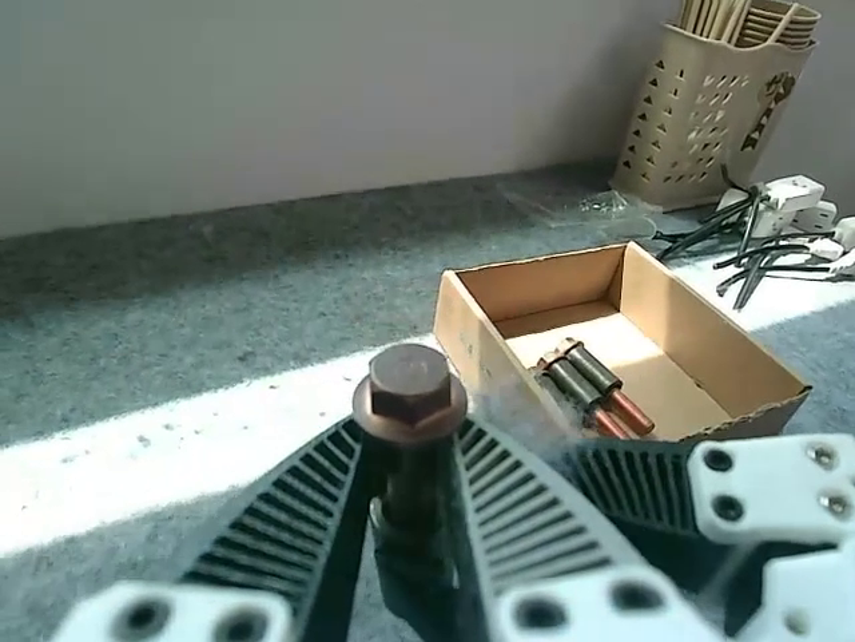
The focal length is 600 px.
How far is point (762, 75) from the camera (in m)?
0.512
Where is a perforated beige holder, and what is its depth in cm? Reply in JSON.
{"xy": [714, 96], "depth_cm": 51.1}
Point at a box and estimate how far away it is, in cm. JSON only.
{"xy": [696, 373], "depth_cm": 38.7}
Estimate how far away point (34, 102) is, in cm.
38.1
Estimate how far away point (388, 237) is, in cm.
48.5
